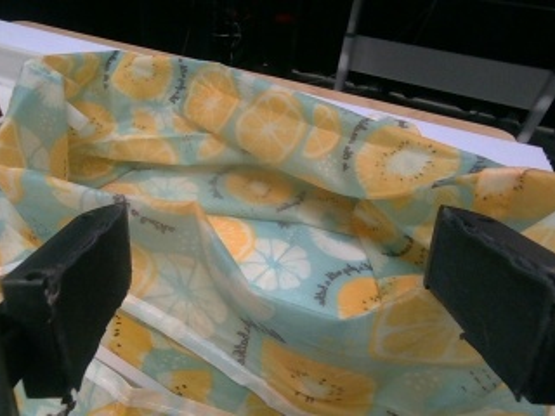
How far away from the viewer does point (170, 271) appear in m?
0.159

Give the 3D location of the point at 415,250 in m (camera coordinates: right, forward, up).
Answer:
(0.079, 0.227, -0.025)

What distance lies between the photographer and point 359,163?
0.664 feet

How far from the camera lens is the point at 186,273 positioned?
15.7cm

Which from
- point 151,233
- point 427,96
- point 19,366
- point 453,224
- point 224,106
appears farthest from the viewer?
point 427,96

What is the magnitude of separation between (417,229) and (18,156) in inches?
7.76

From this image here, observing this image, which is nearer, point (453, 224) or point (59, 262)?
point (59, 262)

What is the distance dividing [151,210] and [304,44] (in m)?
2.068

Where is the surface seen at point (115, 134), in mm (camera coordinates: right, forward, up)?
(-116, 260, 53)

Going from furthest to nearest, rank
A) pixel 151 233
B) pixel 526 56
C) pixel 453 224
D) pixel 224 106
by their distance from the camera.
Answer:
1. pixel 526 56
2. pixel 224 106
3. pixel 151 233
4. pixel 453 224

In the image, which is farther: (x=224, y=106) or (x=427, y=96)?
(x=427, y=96)

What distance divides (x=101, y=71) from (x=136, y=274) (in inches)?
6.90

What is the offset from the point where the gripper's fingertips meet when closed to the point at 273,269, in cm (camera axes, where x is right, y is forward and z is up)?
(-0.1, 10.9, -3.0)

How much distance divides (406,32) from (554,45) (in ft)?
1.712

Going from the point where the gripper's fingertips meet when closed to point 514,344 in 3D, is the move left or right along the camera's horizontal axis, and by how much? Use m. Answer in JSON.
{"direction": "right", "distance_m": 0.045}

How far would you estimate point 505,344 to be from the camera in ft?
0.247

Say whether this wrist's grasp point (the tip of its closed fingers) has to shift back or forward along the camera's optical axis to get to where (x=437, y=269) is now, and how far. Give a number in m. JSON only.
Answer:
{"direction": "back", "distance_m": 0.017}

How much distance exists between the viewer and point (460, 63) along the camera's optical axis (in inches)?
63.14

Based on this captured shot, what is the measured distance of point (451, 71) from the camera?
1633 mm

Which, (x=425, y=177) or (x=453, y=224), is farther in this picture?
(x=425, y=177)

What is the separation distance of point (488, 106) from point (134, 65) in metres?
1.810

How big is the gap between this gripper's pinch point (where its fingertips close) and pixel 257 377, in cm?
7.0

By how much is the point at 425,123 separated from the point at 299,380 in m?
0.341

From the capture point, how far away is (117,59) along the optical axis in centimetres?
26.8

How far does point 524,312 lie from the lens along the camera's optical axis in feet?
0.231

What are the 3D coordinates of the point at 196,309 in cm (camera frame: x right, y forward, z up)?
(-3.4, 15.7, -4.3)

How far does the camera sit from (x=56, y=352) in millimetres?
61
